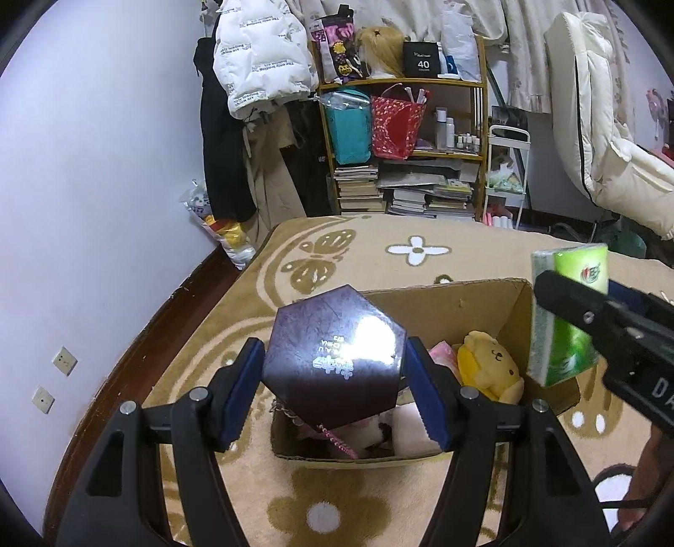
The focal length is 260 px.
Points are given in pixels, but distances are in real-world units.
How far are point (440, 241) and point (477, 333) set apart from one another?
0.257 metres

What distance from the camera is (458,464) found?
46 mm

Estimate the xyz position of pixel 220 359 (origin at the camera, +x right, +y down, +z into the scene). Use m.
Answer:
(-0.165, 0.125, 0.341)

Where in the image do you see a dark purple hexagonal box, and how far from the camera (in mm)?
[335,356], 114 mm

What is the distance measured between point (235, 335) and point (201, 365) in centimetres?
7.2

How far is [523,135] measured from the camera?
718 millimetres

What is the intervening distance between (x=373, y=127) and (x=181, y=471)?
1.075m

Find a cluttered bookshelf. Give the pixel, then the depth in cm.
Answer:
(405, 139), 88.2 cm

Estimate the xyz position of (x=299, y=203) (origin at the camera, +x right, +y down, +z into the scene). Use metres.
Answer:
(-0.152, -0.324, 1.140)

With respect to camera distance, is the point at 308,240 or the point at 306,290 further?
the point at 308,240

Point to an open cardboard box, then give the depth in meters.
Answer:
(459, 301), 0.237 meters

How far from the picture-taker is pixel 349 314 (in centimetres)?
12.2

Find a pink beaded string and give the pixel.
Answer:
(336,440)

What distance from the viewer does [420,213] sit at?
1.138 metres

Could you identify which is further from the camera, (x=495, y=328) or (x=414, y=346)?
(x=495, y=328)

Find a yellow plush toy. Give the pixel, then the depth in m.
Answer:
(491, 368), 0.198 m

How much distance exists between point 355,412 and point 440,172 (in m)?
1.187

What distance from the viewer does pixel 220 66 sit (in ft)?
1.855

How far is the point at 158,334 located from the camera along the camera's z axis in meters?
0.944

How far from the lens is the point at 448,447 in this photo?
0.194ft

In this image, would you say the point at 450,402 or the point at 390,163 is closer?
the point at 450,402

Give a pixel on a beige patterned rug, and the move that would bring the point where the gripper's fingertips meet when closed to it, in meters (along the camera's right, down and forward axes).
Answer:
[417, 253], offset (0.151, -0.073, 0.319)

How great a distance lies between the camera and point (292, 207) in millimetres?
1145
